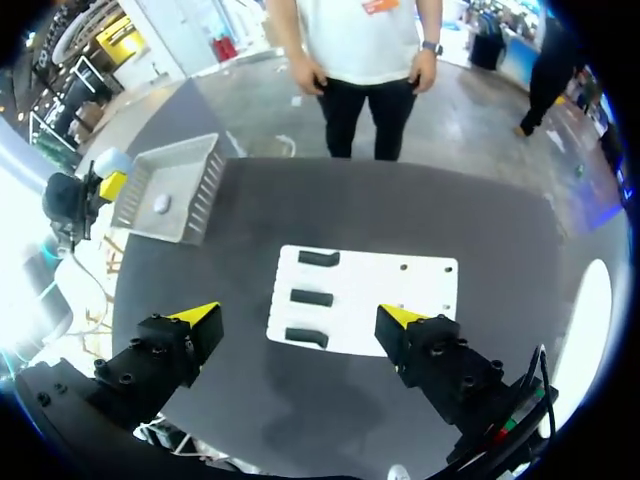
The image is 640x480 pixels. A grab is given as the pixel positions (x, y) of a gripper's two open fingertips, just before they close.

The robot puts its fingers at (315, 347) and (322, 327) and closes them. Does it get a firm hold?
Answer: Yes

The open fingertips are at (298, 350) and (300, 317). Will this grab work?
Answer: Yes

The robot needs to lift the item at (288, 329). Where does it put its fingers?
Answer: [[306, 348], [311, 322]]

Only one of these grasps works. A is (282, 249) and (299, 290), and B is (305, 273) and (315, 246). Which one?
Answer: B

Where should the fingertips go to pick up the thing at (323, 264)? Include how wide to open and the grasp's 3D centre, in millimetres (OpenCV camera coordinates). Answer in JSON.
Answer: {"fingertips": [[318, 273], [322, 248]], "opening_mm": 40, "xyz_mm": [20, 43, 326]}

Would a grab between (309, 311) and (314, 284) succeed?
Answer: Yes

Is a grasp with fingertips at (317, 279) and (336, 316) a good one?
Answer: Yes

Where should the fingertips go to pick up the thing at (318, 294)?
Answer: [[311, 311], [315, 285]]

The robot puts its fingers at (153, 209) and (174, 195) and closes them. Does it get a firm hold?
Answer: Yes

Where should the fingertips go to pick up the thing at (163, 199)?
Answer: [[156, 216], [170, 191]]

